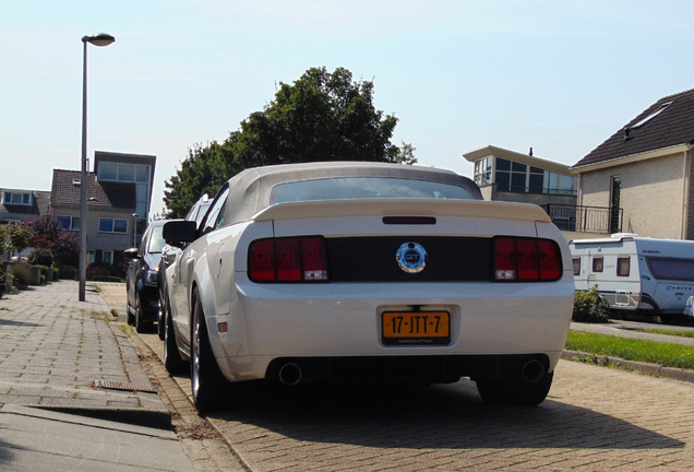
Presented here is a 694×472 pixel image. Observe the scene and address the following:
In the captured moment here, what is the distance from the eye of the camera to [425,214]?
15.3ft

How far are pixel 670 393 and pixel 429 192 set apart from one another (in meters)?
3.56

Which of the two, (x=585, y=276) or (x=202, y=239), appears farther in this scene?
(x=585, y=276)

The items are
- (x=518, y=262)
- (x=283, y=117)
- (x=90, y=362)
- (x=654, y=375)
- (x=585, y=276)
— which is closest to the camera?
(x=518, y=262)

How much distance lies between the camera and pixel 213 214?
6.52 metres

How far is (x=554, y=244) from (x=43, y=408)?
3.13 meters

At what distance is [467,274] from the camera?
4.66 m

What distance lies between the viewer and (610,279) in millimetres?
25125

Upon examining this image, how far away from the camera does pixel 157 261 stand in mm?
12164

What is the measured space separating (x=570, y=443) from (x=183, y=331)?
10.1ft

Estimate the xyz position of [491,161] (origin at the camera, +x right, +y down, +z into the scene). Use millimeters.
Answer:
(8519, -4404, 47844)

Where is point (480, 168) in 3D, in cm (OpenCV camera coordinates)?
(810, -407, 4922)

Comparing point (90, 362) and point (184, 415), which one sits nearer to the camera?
point (184, 415)

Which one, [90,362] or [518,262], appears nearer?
[518,262]

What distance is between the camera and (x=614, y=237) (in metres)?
25.3

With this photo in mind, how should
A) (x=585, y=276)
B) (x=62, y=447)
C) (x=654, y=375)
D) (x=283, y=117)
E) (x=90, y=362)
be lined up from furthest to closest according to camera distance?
(x=283, y=117), (x=585, y=276), (x=654, y=375), (x=90, y=362), (x=62, y=447)

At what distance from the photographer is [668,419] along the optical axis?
571cm

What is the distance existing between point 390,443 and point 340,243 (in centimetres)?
113

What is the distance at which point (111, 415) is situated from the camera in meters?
4.78

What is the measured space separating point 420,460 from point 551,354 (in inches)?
49.6

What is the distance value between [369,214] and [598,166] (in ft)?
107

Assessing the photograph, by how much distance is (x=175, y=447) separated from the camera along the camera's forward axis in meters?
4.35

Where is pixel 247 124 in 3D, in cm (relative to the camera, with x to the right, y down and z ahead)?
(-480, -538, 3906)
